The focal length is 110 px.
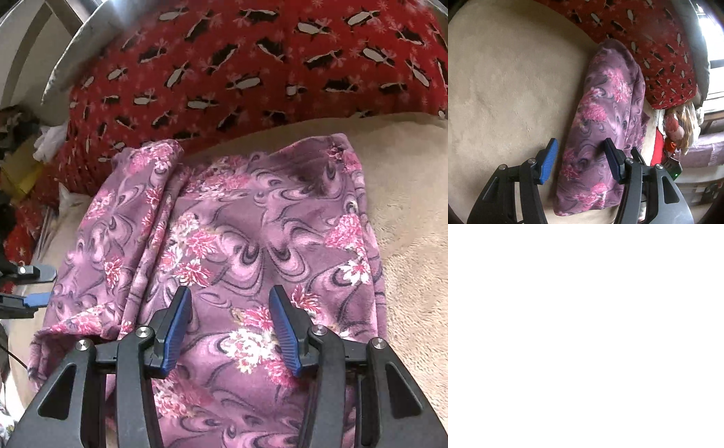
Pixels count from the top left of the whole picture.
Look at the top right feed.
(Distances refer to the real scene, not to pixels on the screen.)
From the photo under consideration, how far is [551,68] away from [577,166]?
5.92 inches

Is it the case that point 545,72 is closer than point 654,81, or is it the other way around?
point 545,72

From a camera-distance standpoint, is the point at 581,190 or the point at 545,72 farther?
the point at 545,72

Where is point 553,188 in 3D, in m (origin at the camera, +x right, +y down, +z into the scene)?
(-0.044, 0.118, 0.133)

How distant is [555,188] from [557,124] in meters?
0.106

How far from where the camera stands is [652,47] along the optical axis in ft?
0.777

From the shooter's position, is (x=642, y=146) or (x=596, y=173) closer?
(x=596, y=173)

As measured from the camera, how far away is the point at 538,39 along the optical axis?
0.465 feet

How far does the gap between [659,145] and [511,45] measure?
2.964 ft

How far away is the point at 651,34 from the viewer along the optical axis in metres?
0.198

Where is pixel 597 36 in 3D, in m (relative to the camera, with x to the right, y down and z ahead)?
(0.051, -0.243, 0.271)

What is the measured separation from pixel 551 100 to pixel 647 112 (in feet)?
1.223

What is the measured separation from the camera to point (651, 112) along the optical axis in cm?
42.1

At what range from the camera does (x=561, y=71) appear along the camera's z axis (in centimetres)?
16.9

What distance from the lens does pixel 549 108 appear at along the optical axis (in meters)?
0.151

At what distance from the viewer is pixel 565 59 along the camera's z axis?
0.577 feet

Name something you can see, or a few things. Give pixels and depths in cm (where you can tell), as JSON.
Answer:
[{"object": "doll", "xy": [676, 127]}, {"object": "green light", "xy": [676, 174]}, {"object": "garment", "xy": [608, 96], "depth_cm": 15.3}]

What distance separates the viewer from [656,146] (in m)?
0.568
